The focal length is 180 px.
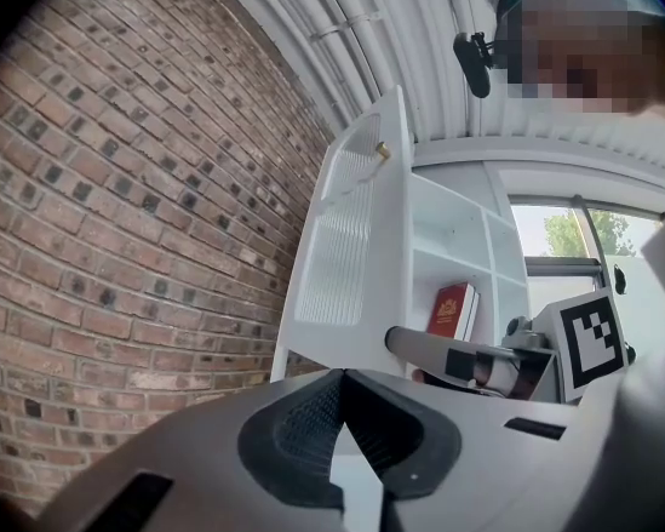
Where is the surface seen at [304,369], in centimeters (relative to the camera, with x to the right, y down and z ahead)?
(-14.4, 50.5, 82.0)

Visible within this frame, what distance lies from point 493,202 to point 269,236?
57.05 inches

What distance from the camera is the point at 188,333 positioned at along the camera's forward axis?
40.9 cm

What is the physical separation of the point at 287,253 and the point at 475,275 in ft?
2.509

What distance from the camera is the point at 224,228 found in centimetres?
52.5

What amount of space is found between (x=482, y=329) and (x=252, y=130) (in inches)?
44.60

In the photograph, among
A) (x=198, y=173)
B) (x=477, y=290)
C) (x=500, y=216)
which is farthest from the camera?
(x=500, y=216)

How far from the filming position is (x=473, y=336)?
541mm

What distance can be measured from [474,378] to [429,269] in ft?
1.931

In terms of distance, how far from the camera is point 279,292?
717mm

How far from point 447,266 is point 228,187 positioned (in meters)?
0.774

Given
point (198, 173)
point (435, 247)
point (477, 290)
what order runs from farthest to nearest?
point (435, 247) → point (477, 290) → point (198, 173)

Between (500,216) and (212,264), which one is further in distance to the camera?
(500,216)

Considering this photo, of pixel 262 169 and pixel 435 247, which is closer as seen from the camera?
pixel 262 169

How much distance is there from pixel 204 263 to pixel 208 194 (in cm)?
20.3

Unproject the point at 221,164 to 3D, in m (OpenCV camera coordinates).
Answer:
(-0.353, -0.323, 0.500)

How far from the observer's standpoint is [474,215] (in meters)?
0.683

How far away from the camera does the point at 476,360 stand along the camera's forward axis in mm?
98

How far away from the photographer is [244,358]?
1.810 ft

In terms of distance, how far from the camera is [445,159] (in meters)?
1.245

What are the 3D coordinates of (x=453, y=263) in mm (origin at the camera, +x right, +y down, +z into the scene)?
(408, -13, 544)

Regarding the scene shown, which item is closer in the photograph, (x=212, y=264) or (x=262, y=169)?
(x=212, y=264)

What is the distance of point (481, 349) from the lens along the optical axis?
0.098m
